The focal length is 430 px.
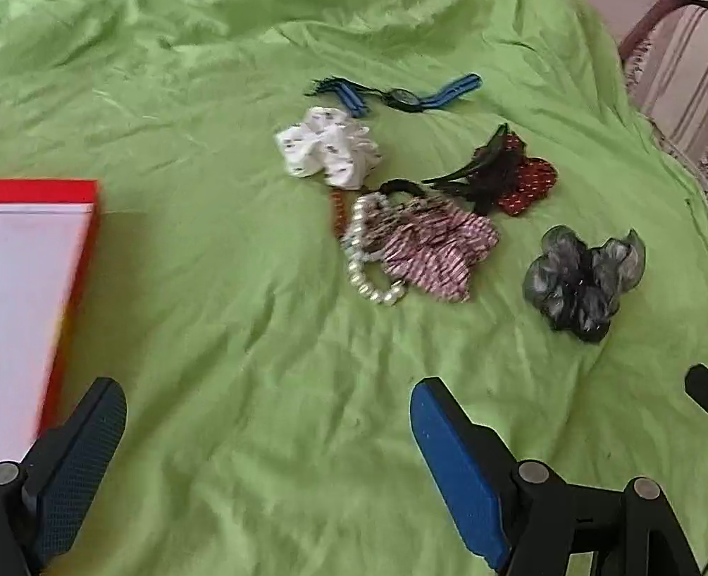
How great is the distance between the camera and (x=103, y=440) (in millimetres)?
84

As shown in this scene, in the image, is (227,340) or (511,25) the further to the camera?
(511,25)

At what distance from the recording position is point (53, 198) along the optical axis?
251 millimetres

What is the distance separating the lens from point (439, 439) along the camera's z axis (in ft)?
0.31

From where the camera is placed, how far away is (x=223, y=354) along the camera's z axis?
0.23m

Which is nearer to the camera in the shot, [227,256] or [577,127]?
[227,256]

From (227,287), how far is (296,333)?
2.06 inches

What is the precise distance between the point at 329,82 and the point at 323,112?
10.9cm

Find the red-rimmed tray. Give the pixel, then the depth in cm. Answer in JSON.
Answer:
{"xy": [20, 191], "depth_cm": 23.9}

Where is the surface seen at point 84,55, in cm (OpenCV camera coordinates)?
(-32.2, -29.2, 40.3)

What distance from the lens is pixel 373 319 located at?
0.28 m

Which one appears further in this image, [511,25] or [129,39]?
[511,25]

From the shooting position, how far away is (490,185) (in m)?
0.38

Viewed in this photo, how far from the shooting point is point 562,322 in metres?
0.29

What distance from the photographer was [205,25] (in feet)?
1.49

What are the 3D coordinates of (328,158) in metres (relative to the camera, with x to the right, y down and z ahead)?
(-0.018, -0.098, 0.321)

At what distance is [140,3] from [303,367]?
50.1 cm

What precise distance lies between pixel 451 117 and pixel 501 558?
0.49m
